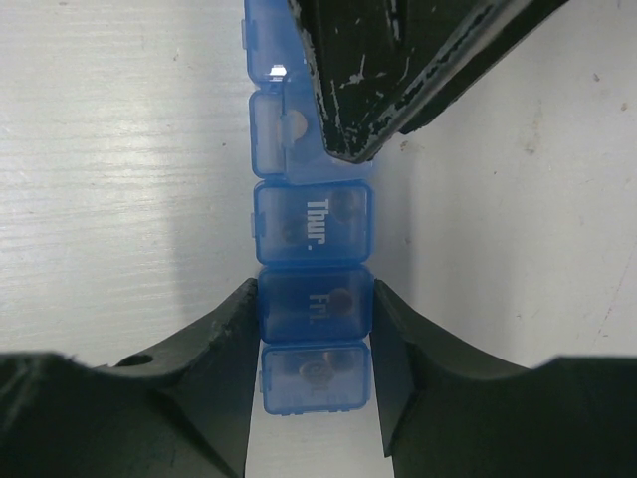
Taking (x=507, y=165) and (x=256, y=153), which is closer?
(x=256, y=153)

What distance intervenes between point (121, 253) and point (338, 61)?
0.109 m

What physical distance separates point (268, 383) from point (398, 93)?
105 mm

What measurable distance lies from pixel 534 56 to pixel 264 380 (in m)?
0.154

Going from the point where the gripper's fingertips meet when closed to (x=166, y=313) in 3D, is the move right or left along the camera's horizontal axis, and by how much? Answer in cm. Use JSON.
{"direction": "left", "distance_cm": 5.9}

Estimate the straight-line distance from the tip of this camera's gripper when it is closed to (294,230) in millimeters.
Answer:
33

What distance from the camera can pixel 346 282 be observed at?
0.130 m

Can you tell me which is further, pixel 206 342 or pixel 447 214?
pixel 447 214

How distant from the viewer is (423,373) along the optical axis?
0.073 meters

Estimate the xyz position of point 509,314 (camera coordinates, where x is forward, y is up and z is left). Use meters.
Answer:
(0.164, -0.031, -0.081)

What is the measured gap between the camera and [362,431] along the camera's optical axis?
0.171 meters

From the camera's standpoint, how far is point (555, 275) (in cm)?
16.2

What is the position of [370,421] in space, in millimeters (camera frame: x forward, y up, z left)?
(170, -79, -22)

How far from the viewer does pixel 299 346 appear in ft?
0.441

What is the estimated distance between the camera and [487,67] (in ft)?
0.299

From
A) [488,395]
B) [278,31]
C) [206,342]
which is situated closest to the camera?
[488,395]

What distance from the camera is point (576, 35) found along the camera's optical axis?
0.141 m

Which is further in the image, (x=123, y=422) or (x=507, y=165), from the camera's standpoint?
(x=507, y=165)

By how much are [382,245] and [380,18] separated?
9.3 centimetres

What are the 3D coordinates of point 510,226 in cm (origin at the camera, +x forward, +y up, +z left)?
(15.6, 0.6, -7.7)

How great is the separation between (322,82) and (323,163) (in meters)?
0.035

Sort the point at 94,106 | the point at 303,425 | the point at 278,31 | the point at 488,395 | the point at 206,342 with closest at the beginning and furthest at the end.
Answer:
the point at 488,395, the point at 206,342, the point at 278,31, the point at 94,106, the point at 303,425

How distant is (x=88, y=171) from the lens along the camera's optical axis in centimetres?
13.7

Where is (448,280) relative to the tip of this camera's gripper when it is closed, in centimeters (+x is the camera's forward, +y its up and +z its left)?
(0.9, 0.2, -5.4)

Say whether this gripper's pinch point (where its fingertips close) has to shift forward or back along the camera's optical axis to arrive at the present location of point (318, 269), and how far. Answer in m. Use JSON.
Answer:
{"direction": "back", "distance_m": 0.020}

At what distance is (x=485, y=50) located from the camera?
0.087m

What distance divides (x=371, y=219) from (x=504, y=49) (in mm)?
60
